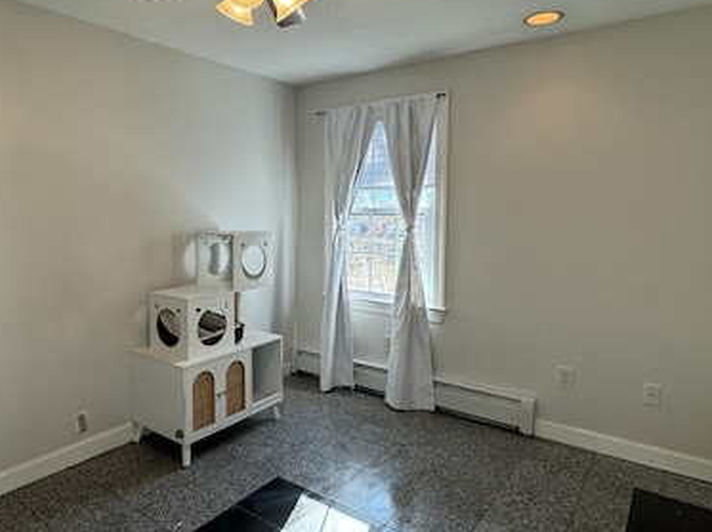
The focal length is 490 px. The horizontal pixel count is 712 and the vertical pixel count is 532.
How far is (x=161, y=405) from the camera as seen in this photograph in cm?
257

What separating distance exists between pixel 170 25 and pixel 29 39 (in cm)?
68

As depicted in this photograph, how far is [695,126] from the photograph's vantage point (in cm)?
257

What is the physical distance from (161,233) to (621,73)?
2.63 m

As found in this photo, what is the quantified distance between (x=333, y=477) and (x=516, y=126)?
7.18 ft

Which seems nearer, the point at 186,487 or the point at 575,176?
the point at 186,487

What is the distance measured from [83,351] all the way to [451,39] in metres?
2.64

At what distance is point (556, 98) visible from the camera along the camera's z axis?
9.39ft

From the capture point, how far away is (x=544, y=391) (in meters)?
3.07

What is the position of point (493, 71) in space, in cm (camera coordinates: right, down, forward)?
(78, -116, 301)

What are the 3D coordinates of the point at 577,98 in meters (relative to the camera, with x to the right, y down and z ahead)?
(1.16, -0.92, 2.81)

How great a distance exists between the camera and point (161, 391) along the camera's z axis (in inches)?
101

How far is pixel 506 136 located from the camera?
3.02m

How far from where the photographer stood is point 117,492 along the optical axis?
88.0 inches

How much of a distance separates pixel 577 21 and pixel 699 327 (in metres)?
1.63

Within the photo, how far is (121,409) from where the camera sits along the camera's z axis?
266 centimetres

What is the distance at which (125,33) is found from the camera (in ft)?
8.17

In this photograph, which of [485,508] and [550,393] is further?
[550,393]

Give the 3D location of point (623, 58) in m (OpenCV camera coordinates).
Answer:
(1.33, -1.07, 2.68)

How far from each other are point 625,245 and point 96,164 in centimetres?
280

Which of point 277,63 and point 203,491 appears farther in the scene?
point 277,63
